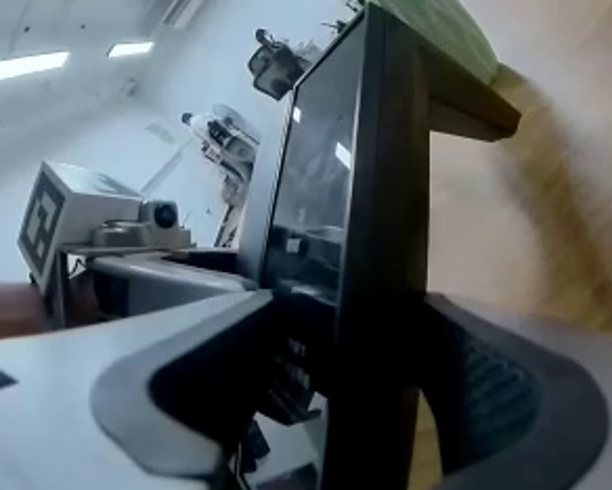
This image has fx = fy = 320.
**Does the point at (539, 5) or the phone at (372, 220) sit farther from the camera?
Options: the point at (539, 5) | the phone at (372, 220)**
the point at (539, 5)

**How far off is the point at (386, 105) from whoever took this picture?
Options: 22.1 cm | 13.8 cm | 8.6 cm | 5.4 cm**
8.6 cm

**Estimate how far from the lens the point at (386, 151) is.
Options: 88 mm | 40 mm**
88 mm

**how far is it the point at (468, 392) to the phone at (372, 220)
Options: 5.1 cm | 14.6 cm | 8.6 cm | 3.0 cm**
5.1 cm

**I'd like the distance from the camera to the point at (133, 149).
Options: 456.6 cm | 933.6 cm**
456.6 cm

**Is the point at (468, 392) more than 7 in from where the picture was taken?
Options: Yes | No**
No

